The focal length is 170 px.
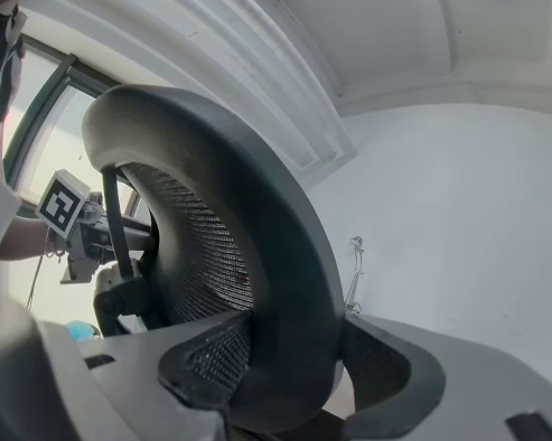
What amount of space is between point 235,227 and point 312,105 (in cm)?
113.5

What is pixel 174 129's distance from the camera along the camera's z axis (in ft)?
0.248

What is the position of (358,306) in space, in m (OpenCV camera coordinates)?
(0.433, 0.456, 0.762)

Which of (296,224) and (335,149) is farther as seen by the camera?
(335,149)

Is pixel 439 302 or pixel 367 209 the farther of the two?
pixel 367 209

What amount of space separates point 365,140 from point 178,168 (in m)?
1.467

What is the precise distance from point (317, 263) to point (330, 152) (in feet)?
4.662

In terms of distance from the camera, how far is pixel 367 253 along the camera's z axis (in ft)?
2.815

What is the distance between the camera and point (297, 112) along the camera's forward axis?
1.021m

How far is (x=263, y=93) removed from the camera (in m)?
0.949

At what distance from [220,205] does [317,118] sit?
118.8cm

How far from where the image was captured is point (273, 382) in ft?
0.275

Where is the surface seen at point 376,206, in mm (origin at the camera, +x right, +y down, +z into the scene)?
(614, -96, 928)

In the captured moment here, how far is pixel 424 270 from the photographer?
2.014 feet

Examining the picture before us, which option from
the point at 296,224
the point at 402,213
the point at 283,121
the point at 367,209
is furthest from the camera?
the point at 283,121

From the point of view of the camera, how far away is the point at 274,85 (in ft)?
2.820

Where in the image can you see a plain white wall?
[503, 210]

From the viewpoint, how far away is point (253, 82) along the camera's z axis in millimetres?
878
